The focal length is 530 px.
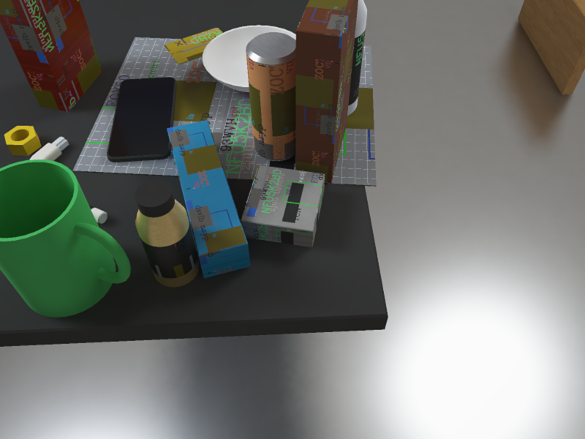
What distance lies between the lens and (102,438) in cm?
121.7

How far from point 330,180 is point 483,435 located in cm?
92.5

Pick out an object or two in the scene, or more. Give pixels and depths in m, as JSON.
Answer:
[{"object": "bottle", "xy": [165, 234], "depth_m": 0.440}, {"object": "mug", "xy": [59, 249], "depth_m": 0.419}, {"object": "phone", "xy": [142, 120], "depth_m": 0.636}, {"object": "nut", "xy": [23, 140], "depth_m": 0.603}]

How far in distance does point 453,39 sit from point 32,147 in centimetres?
201.3

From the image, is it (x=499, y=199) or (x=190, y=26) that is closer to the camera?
(x=190, y=26)

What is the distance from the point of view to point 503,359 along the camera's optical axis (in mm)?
1332

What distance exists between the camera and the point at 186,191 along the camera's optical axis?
20.59 inches

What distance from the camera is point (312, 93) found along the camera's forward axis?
0.49m

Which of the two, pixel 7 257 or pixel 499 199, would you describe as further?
pixel 499 199

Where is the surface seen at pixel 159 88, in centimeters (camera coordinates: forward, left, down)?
(67.5, 17.0, -16.7)

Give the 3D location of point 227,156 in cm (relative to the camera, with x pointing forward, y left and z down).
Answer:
(60.8, 7.5, -7.2)

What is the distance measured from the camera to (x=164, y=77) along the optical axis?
68.8 cm

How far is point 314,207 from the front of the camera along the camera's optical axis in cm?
52.4

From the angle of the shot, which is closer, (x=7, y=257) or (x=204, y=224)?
(x=7, y=257)

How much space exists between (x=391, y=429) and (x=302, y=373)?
24.5 cm

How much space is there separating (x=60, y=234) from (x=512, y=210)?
4.925 ft

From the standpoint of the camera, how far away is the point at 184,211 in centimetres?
45.5

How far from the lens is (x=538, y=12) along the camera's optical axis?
2146 millimetres
